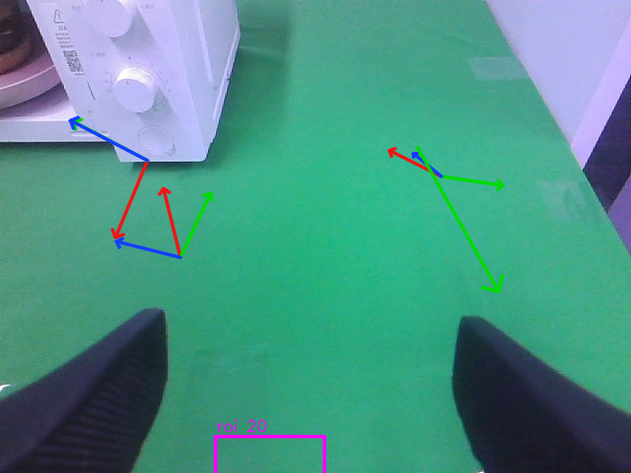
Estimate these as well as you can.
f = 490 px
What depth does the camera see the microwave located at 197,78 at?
483 millimeters from the camera.
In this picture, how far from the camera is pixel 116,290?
Roughly 434 millimeters.
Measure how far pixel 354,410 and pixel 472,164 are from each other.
About 301 millimeters apart.
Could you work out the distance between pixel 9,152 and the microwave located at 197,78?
Best guess: 252 millimeters.
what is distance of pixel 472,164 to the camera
535 millimeters or so.
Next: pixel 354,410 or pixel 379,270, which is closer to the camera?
Pixel 354,410 is closer to the camera.
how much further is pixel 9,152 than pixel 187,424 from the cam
207 millimeters, approximately.
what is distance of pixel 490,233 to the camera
Looks like 470 millimeters.
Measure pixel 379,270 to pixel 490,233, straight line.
That's roughly 117 millimeters.
